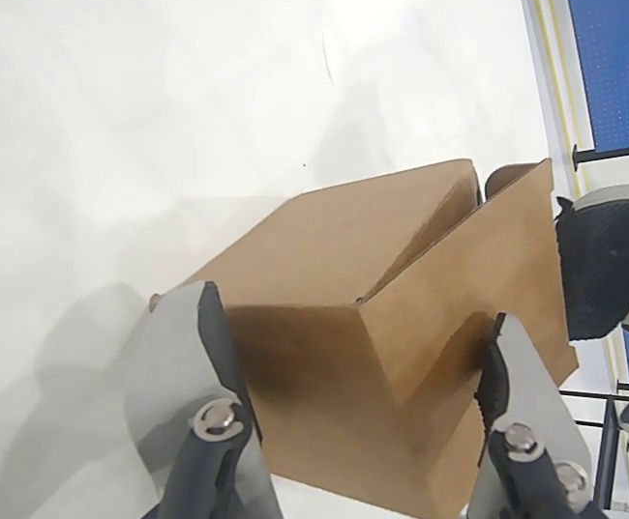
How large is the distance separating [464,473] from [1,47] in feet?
0.538

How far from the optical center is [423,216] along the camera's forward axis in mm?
126

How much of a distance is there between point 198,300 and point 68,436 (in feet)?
0.185

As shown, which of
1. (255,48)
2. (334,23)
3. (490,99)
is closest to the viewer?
(255,48)

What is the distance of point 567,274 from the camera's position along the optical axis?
0.482 ft

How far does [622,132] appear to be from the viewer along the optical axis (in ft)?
9.352

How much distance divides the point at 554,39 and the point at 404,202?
10.623 feet

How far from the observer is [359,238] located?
131mm

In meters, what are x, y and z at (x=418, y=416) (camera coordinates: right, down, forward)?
(0.026, 0.039, 0.110)

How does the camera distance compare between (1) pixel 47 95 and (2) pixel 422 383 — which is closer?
(2) pixel 422 383

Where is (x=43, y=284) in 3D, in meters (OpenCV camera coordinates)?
(-0.071, 0.007, 0.128)

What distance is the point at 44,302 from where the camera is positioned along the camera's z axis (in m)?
0.128

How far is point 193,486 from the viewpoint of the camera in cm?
7.6

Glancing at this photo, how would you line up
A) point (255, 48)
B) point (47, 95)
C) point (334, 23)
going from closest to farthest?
point (47, 95) → point (255, 48) → point (334, 23)

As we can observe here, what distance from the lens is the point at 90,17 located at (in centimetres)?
14.4

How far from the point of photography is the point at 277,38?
0.661ft

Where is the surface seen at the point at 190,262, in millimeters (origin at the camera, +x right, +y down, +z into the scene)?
(-41, 1, 163)

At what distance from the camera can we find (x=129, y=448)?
13.9 cm

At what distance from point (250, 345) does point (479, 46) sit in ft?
1.164

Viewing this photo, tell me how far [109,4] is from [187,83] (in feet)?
0.098

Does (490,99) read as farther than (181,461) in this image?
Yes

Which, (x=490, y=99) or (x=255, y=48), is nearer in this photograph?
(x=255, y=48)

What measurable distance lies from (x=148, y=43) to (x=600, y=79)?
3.274 m
